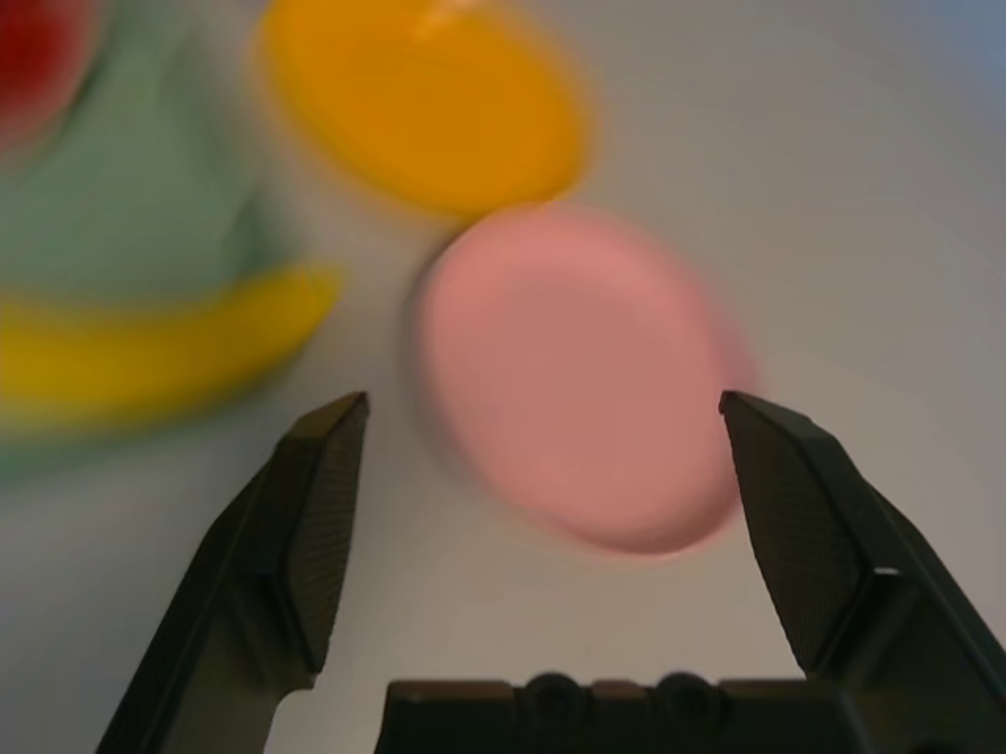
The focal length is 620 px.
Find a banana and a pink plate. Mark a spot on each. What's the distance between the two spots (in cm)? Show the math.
Banana: pixel (113, 346), depth ≈ 23.8 cm
Pink plate: pixel (577, 354), depth ≈ 32.4 cm
Difference across the image ≈ 19.2 cm
Depth difference = 32.4 - 23.8 = 8.6 cm
Distance = √(difference across the image² + depth difference²) = √(19.2² + 8.6²) = 21.0 cm
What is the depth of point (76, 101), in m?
0.289
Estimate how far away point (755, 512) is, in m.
0.112
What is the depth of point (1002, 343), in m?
0.453
